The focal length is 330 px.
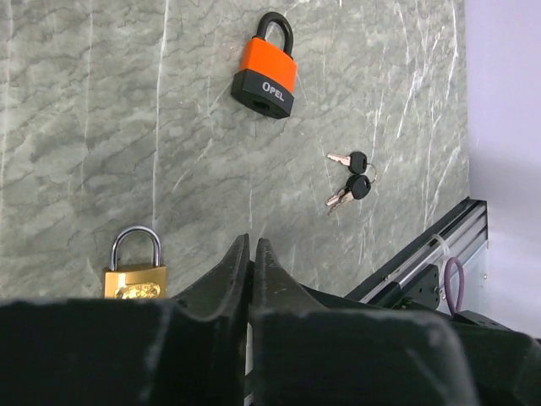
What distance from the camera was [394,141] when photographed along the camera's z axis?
372 millimetres

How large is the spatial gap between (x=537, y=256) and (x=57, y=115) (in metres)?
0.66

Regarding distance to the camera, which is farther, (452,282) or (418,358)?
(452,282)

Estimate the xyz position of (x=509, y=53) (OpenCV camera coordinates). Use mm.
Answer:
(334, -210, 455)

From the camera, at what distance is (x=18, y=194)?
16.8cm

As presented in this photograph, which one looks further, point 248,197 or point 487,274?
point 487,274

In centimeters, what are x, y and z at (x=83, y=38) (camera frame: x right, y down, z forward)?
(-10.1, -9.0, 17.7)

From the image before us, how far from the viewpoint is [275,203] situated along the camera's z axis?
0.28 metres

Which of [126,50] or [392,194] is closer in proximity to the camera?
[126,50]

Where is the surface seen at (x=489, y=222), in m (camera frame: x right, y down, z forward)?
(0.382, 0.029, 0.568)

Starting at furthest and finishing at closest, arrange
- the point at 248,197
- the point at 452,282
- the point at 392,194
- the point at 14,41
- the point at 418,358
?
the point at 452,282 → the point at 392,194 → the point at 248,197 → the point at 14,41 → the point at 418,358

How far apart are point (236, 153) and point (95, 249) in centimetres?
11.4

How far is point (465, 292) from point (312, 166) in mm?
424

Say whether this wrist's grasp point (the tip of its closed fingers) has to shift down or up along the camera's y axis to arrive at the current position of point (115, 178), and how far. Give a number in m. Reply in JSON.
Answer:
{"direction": "up", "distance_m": 0.033}

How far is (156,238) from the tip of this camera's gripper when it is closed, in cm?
9.3

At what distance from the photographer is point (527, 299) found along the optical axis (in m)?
0.56

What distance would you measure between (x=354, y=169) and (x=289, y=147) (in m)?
0.08

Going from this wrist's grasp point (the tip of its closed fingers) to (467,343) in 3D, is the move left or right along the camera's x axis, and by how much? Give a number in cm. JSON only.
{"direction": "right", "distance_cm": 7.1}

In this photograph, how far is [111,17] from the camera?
18.4 cm

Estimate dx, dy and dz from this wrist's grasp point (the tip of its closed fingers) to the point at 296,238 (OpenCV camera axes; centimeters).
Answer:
(3.0, 1.2, 14.5)

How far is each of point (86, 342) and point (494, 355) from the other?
11.6cm

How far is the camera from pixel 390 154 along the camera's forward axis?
1.217ft

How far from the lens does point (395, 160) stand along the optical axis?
0.38 metres

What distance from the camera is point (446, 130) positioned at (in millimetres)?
449

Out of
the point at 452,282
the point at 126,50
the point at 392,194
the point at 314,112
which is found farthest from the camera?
the point at 452,282

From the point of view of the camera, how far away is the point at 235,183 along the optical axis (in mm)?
248

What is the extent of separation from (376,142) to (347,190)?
7.0 cm
